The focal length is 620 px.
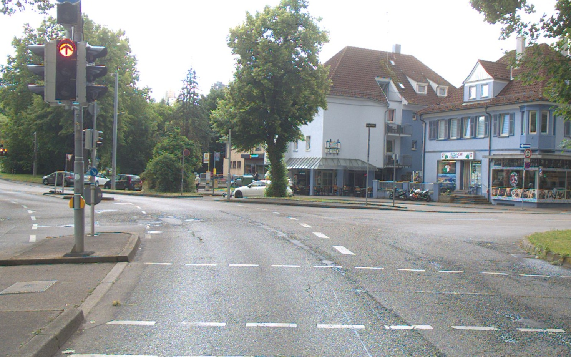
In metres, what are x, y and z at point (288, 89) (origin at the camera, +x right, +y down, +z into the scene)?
(0.19, -5.15, 37.66)

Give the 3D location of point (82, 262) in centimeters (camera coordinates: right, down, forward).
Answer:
(-329, 129, 1026)

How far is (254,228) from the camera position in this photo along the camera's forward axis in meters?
17.3

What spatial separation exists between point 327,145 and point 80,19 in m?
46.4

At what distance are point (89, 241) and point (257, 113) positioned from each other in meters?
25.8

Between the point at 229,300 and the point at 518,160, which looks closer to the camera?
the point at 229,300

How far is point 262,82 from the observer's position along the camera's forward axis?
33.0 m

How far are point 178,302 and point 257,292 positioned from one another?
1066mm

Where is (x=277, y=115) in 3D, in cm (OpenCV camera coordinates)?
(-51, -368, 3776)

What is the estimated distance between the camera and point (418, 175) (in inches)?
2090

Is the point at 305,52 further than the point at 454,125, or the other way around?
the point at 454,125

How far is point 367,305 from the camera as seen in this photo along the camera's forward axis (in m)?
7.32

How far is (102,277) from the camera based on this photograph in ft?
29.1

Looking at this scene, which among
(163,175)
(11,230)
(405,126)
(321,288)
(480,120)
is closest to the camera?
(321,288)

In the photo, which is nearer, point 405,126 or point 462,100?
point 462,100

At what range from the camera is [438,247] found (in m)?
14.0

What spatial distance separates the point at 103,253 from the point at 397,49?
59.1m

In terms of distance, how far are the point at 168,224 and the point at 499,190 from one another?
110 ft

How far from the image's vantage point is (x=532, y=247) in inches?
561

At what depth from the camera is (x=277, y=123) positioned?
37034 mm

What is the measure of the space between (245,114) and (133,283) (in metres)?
30.2

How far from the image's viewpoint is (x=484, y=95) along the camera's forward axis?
48228 millimetres

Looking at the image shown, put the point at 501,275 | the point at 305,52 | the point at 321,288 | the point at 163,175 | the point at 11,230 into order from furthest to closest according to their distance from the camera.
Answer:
1. the point at 163,175
2. the point at 305,52
3. the point at 11,230
4. the point at 501,275
5. the point at 321,288
